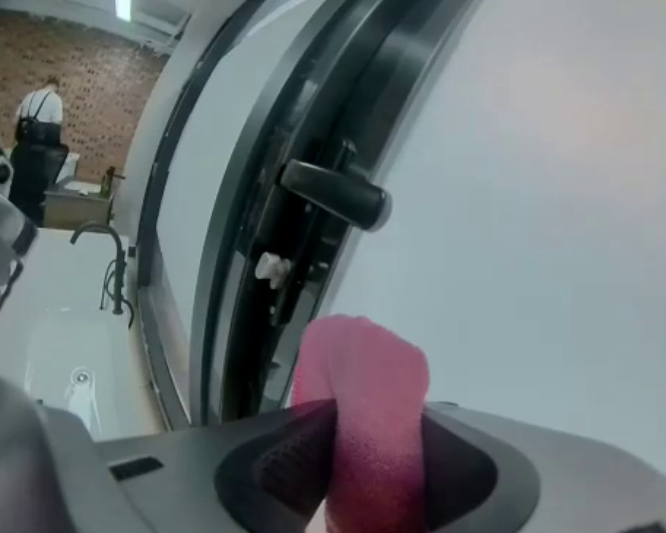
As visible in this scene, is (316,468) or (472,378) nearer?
(316,468)

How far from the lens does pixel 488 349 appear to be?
122 millimetres

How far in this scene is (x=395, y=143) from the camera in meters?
0.180

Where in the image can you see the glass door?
(611,213)

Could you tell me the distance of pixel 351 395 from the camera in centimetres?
9.2

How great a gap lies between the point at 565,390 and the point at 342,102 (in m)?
0.319

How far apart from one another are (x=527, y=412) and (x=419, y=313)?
0.112m

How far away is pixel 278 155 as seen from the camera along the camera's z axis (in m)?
0.214

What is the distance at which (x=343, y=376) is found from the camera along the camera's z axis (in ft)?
0.318

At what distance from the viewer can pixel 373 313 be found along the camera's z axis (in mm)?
185

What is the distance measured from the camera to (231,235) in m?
0.252

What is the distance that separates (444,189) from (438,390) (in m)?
0.159

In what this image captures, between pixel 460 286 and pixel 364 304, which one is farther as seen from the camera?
pixel 364 304

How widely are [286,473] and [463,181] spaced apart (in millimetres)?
198

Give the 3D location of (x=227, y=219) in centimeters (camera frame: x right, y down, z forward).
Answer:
(-12.1, -5.4, 24.8)

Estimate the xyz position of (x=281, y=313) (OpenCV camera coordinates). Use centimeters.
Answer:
(-5.4, 4.7, 22.5)

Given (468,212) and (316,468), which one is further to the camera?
(468,212)

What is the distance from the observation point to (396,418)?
82mm
